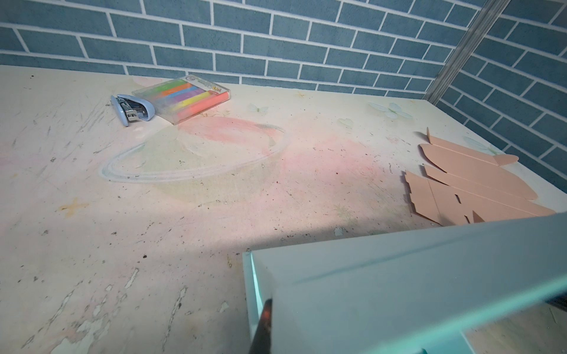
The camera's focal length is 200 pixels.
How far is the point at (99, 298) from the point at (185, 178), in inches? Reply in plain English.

The straight-line distance between the point at (99, 298) and the point at (185, 178) is 5.5 inches.

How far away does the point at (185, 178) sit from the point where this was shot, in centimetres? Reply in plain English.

The point at (185, 178) lies at roughly 25.6 centimetres from the camera.

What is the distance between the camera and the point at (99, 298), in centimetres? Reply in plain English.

The point at (99, 298) appears at a camera distance of 16.0 centimetres.

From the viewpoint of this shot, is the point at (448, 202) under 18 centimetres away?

no

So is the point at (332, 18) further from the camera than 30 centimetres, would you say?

yes

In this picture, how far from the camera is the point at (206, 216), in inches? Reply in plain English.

The point at (206, 216) sits 8.8 inches from the camera.

